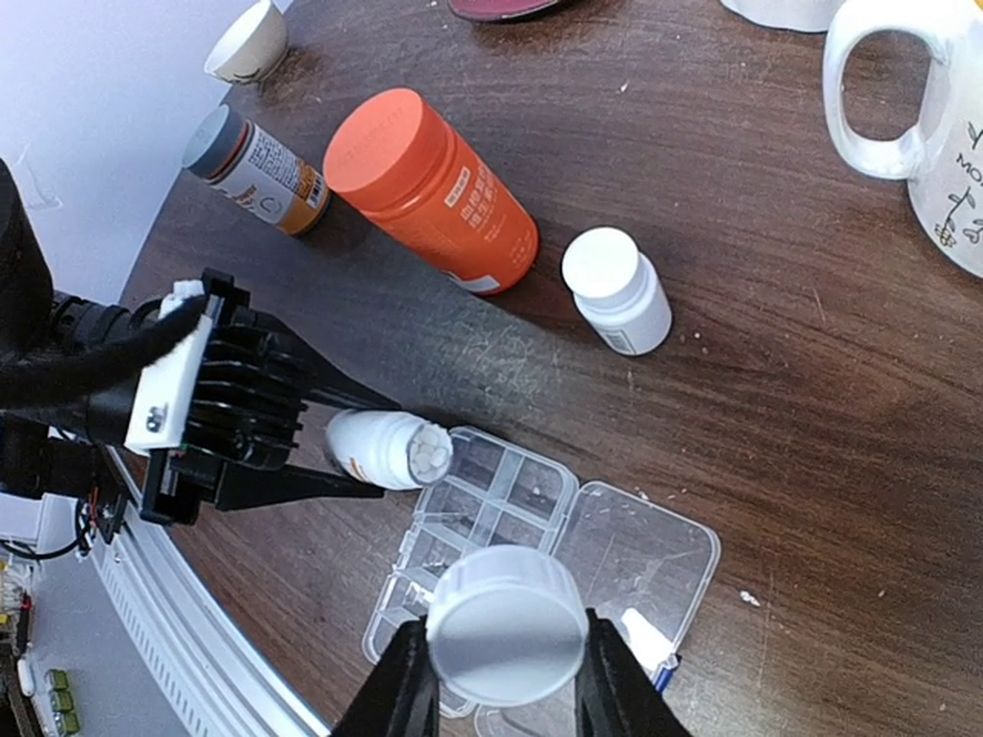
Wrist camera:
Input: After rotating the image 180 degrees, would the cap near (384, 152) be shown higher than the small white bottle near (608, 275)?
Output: No.
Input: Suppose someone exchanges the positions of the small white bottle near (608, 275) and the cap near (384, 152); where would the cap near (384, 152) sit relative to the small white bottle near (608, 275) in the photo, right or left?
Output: Right.
